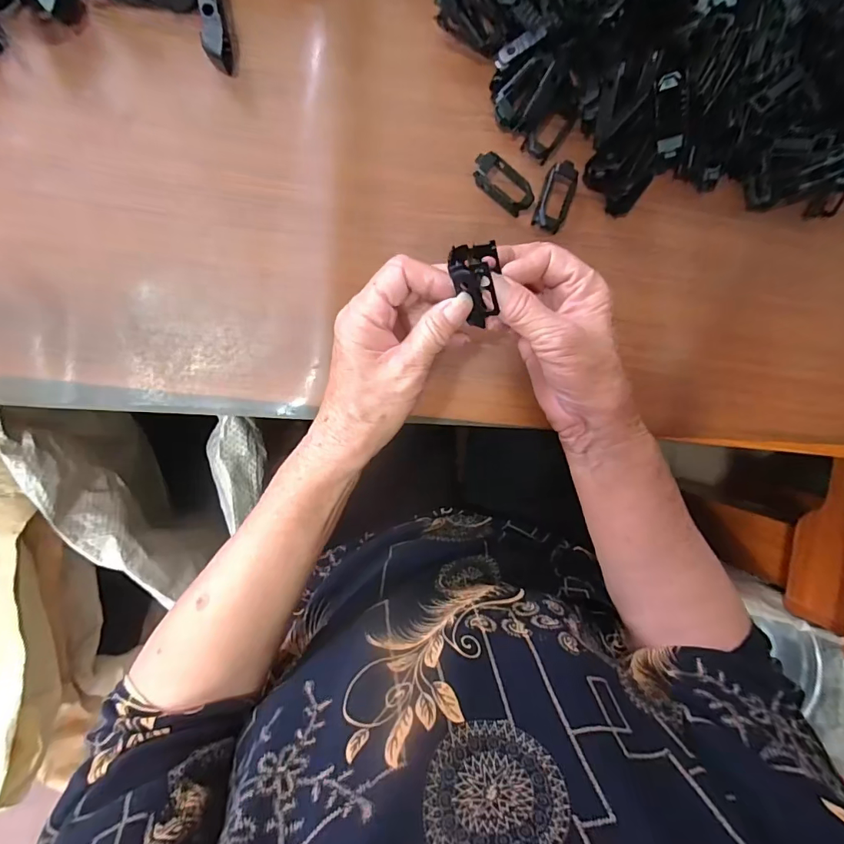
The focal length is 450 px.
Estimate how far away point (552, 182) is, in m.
0.338
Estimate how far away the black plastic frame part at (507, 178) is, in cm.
34.0
